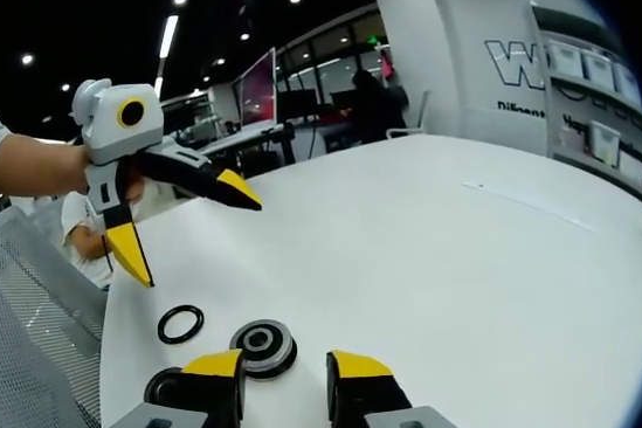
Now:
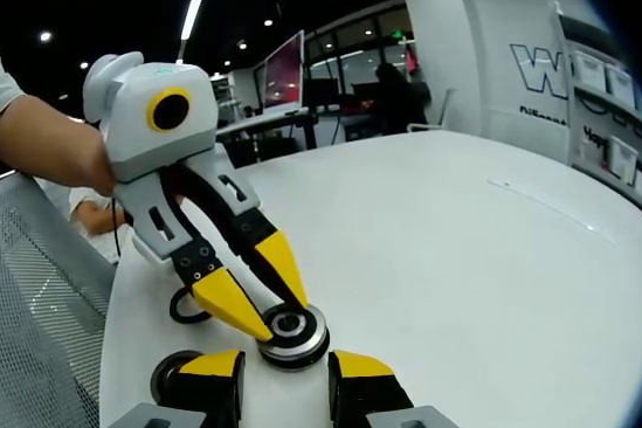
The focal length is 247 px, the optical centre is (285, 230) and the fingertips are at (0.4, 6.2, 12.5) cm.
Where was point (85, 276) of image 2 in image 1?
[78, 301]
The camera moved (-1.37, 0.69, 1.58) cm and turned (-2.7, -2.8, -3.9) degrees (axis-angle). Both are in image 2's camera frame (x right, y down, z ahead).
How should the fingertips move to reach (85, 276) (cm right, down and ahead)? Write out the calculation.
Match in image 1: (78, 301)
Lens distortion: too large to triangulate
Depth by eye ≈ 21.4 cm
Right of the camera ≈ -23.1 cm
Down from the camera ≈ 5.3 cm
From the fingertips = (right, down, depth) - fingertips = (-23.1, 5.3, 21.4) - (0.4, 6.2, 12.5) = (-23.5, -0.9, 8.9) cm
Would closing now pinch that exact spot? no
